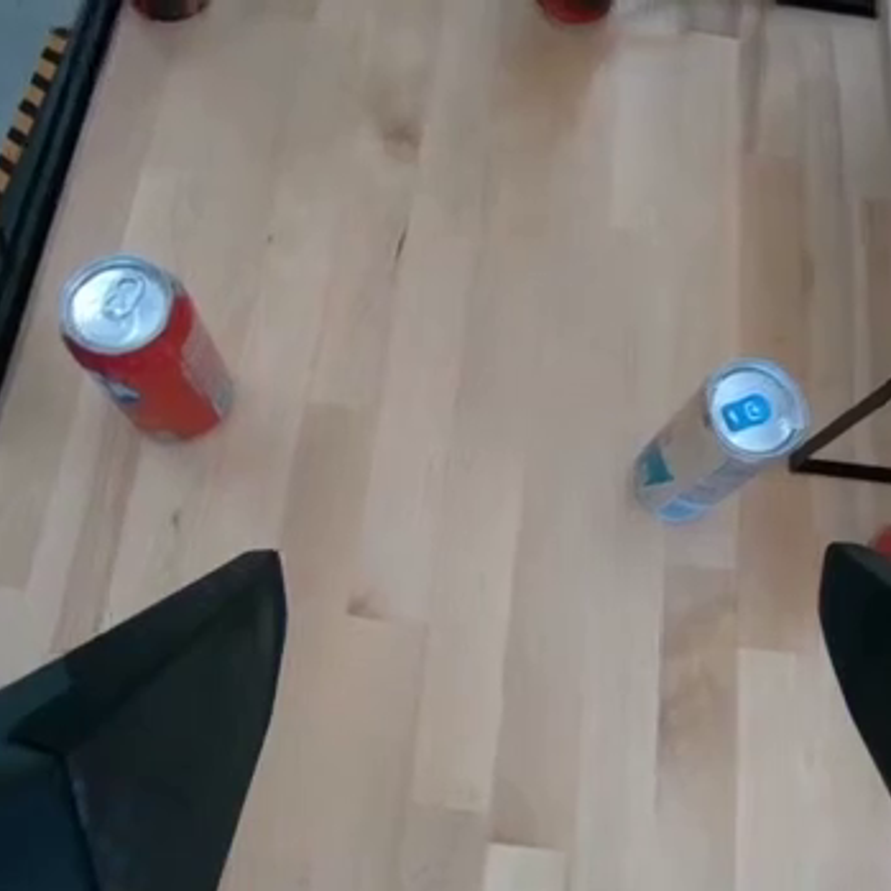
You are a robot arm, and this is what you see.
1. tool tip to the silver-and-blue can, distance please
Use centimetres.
31.4
